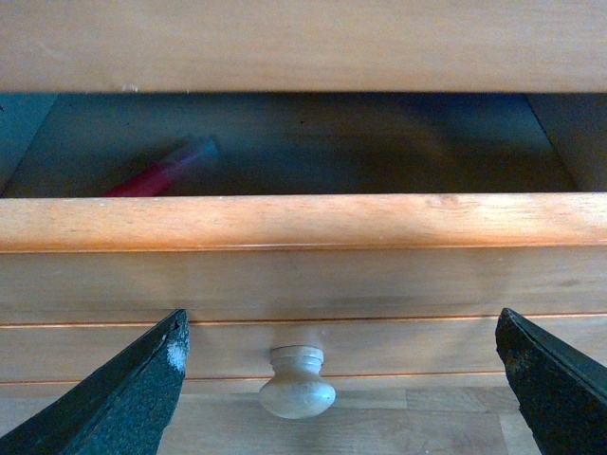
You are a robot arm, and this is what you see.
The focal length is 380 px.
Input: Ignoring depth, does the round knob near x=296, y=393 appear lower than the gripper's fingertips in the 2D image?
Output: yes
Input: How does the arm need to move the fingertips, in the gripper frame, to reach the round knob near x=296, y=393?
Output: 1.0 cm to the left; 2.7 cm down; 0.4 cm back
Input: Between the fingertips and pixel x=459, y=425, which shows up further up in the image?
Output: the fingertips
